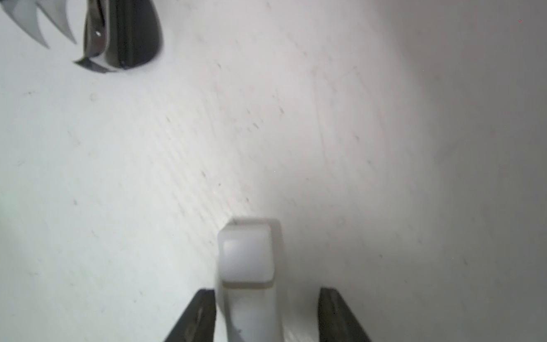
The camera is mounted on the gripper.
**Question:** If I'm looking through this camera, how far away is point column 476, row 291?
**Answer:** 8.7 cm from the camera.

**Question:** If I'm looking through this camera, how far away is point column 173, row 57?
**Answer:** 8.3 cm from the camera.

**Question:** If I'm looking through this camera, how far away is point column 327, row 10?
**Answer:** 7.7 cm from the camera.

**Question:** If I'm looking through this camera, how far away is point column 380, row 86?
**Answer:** 7.9 cm from the camera.

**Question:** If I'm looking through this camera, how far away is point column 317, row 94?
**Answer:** 8.1 cm from the camera.

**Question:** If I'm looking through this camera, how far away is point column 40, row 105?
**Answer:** 9.1 cm from the camera.

